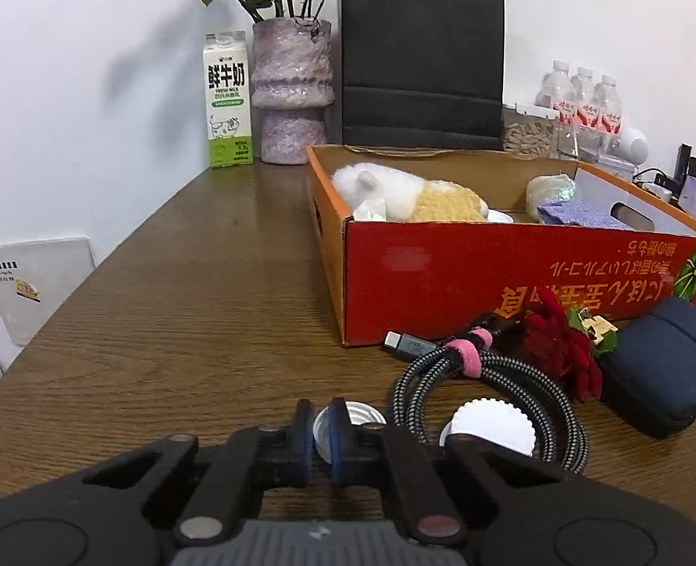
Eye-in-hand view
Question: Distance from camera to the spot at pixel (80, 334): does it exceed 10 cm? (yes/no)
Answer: Yes

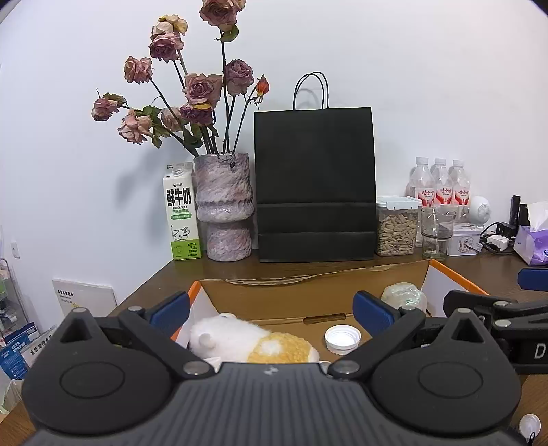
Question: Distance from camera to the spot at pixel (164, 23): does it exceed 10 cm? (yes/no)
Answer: Yes

